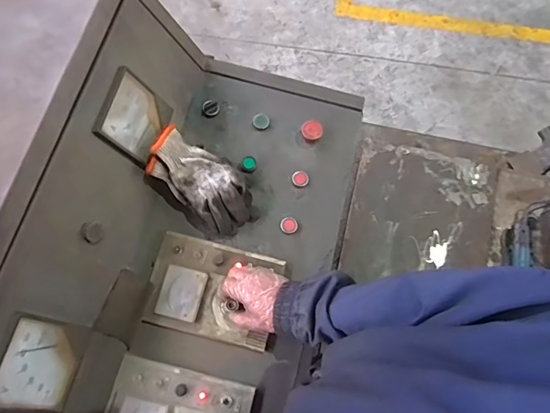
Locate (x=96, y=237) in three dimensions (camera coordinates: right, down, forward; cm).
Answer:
(-26.1, 4.5, 63.7)

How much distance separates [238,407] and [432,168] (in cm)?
128.0

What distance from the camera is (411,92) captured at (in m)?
2.500

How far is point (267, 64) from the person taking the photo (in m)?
2.687

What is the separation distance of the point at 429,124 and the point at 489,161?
1.845 ft

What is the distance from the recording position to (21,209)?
537 millimetres

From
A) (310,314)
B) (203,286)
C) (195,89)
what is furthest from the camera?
(195,89)

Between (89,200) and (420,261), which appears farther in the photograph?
(420,261)

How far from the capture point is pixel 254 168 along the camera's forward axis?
0.812 metres

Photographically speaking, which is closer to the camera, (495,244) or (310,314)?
(310,314)

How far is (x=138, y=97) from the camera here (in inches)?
27.83

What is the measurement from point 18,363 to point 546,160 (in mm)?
1836

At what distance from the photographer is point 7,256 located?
520 millimetres

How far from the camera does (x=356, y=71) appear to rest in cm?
261.4

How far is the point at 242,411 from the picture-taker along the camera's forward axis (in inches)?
25.27

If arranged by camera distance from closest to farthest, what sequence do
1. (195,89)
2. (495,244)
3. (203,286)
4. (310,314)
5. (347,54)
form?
1. (310,314)
2. (203,286)
3. (195,89)
4. (495,244)
5. (347,54)

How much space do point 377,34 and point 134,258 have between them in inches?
95.25

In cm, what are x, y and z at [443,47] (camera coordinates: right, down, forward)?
(98.4, -92.5, 254.1)

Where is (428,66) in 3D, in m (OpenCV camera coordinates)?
(0.889, -0.809, 2.529)

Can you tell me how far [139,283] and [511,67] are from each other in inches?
93.55

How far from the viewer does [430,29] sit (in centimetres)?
259.7

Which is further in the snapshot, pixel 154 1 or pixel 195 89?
pixel 195 89

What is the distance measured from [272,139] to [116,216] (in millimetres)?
319
